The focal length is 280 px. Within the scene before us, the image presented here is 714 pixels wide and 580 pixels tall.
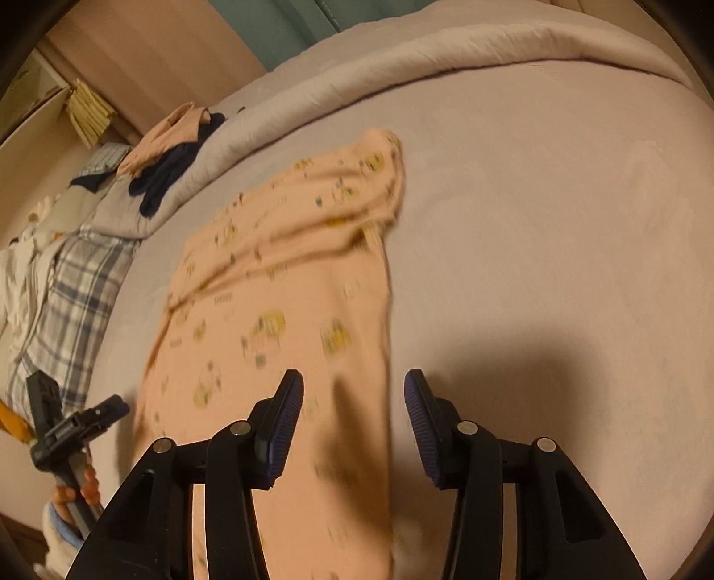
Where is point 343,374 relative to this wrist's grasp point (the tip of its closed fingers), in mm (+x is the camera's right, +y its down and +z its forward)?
(-8, -4, 1)

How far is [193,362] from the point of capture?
0.194 metres

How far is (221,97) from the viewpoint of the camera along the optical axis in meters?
0.700

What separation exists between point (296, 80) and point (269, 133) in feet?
0.597

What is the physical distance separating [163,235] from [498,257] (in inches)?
22.28

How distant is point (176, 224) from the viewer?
424mm

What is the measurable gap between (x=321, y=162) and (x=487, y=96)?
195 mm

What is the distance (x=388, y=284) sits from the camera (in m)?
0.145

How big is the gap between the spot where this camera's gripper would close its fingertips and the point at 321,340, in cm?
3.2

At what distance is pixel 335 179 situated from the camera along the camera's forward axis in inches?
8.27

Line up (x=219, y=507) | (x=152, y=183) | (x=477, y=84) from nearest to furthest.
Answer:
(x=219, y=507) < (x=477, y=84) < (x=152, y=183)

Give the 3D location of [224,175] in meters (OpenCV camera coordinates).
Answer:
(-0.238, -0.234, 0.412)

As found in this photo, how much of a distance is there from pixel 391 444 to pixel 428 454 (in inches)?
1.54

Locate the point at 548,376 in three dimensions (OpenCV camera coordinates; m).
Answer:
(0.077, 0.028, 0.090)

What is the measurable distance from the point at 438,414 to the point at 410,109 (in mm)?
299

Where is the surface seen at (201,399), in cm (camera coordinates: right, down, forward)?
(-11.4, 6.8, 17.0)

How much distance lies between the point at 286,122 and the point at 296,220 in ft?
0.819

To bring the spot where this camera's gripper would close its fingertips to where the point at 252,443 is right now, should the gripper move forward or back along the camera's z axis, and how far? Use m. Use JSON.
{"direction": "back", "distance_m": 0.061}

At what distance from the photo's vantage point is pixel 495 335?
108mm

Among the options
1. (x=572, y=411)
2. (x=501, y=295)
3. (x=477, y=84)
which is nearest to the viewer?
(x=572, y=411)

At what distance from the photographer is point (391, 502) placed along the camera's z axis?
0.093 meters

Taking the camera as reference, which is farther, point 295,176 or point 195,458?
point 295,176

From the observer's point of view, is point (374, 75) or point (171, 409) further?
point (374, 75)

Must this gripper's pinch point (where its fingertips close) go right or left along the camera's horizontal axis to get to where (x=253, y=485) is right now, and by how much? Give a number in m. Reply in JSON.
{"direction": "left", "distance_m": 0.029}

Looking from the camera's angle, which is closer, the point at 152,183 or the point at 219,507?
the point at 219,507

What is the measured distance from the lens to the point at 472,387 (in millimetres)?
103

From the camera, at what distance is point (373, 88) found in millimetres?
285
